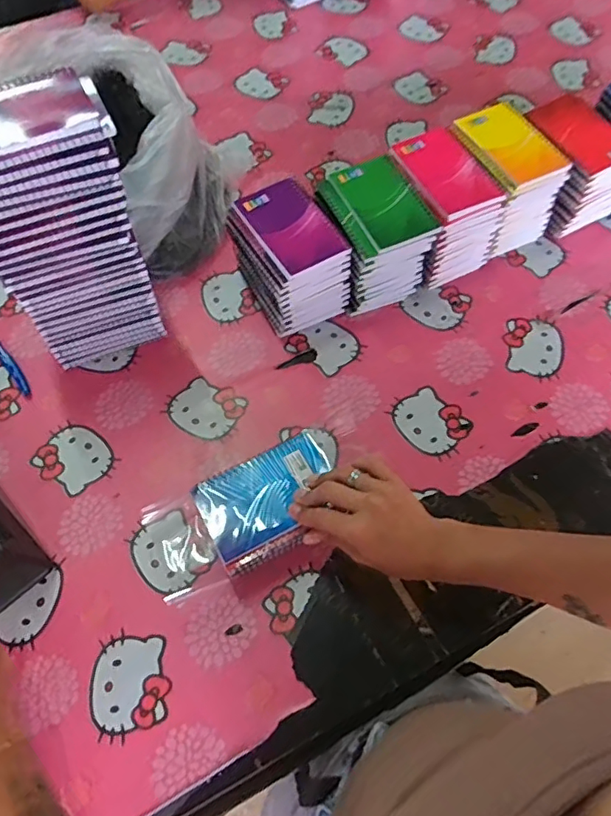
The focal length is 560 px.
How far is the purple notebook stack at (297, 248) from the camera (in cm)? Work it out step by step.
Opposite edges: (264, 187), (323, 322)
Actual size ≈ 17.6 cm
Size in pixels = sqrt((323 - 264)^2 + (322 - 187)^2) = 147 px
Distance = focal length * actual size / size in pixels = 560 * 17.6 / 147 = 67.0 cm
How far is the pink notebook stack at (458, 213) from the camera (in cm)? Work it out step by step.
Opposite edges: (437, 127), (473, 272)
Actual size ≈ 18.8 cm
Size in pixels = sqrt((473 - 437)^2 + (272 - 127)^2) = 149 px
Distance = focal length * actual size / size in pixels = 560 * 18.8 / 149 = 70.7 cm
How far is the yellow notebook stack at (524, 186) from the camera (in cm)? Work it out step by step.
Opposite edges: (497, 103), (537, 239)
Actual size ≈ 18.5 cm
Size in pixels = sqrt((537 - 497)^2 + (239 - 103)^2) = 142 px
Distance = focal length * actual size / size in pixels = 560 * 18.5 / 142 = 73.0 cm
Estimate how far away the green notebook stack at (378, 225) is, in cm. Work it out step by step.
Opposite edges: (364, 161), (403, 300)
Actual size ≈ 17.6 cm
Size in pixels = sqrt((403 - 364)^2 + (300 - 161)^2) = 144 px
Distance = focal length * actual size / size in pixels = 560 * 17.6 / 144 = 68.4 cm
